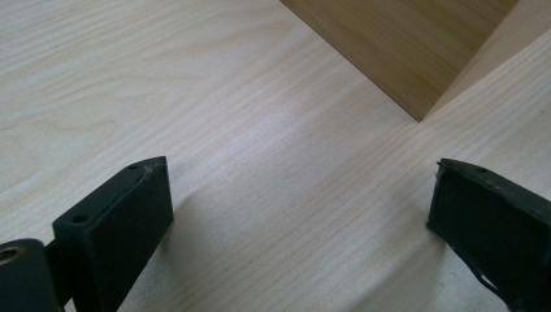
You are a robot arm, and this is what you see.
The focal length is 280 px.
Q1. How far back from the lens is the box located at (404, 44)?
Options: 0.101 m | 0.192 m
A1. 0.101 m

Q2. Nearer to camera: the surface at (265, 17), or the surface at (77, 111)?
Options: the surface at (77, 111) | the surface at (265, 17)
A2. the surface at (77, 111)

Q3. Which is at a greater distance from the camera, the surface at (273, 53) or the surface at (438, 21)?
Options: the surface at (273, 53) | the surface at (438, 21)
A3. the surface at (273, 53)

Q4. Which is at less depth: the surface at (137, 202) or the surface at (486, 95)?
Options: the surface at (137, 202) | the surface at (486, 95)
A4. the surface at (137, 202)

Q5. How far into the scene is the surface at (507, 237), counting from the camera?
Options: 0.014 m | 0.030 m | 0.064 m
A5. 0.064 m

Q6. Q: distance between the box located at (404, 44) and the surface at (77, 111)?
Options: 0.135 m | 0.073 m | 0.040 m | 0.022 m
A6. 0.135 m

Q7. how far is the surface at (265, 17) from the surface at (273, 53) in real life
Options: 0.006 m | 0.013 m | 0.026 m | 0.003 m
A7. 0.026 m

